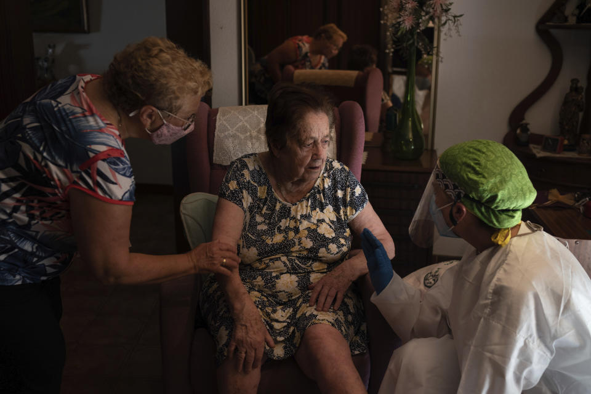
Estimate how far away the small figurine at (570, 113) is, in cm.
278.3
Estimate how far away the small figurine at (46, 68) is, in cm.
452.7
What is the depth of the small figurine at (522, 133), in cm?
286.1
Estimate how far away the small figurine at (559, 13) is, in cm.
270.3
